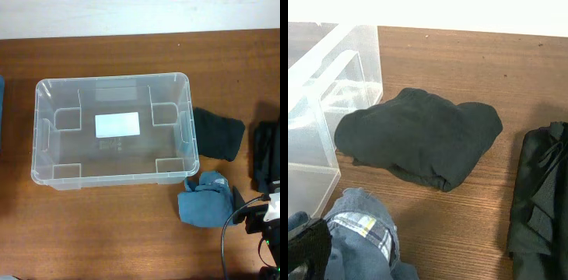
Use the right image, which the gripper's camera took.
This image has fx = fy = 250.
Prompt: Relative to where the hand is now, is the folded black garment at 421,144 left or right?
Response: Left, that's it.

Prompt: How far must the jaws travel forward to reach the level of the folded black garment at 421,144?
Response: 166 mm.

